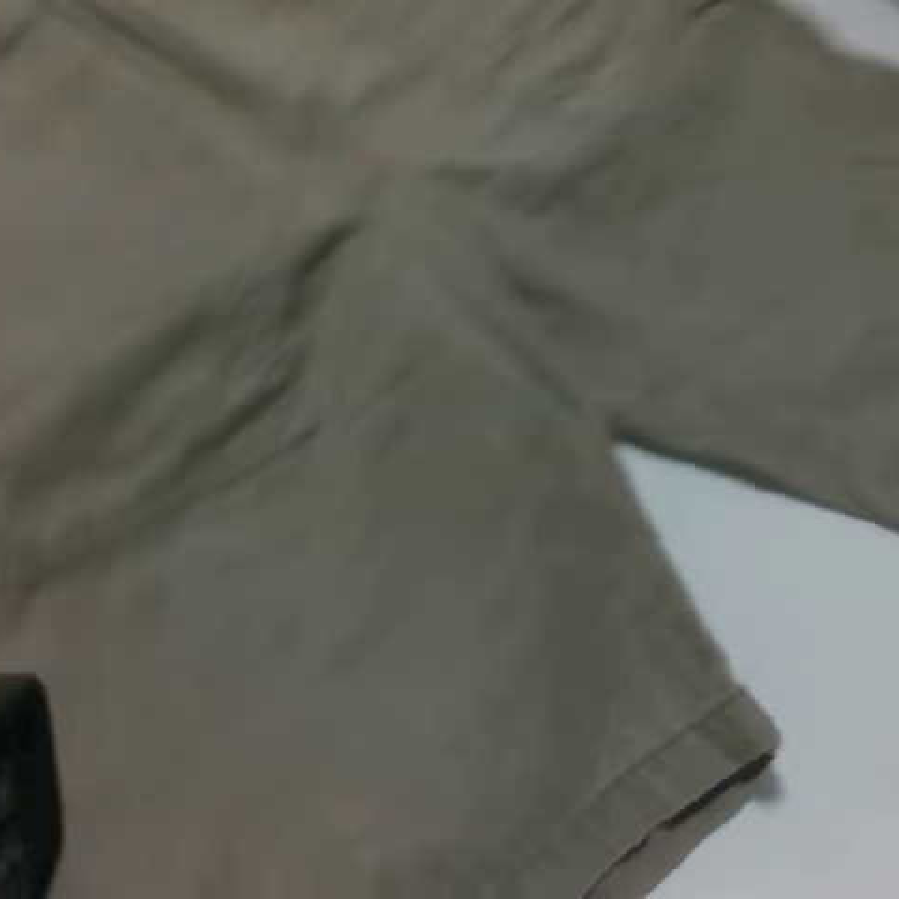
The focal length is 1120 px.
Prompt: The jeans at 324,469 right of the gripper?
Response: no

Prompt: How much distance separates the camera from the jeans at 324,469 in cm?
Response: 40.0

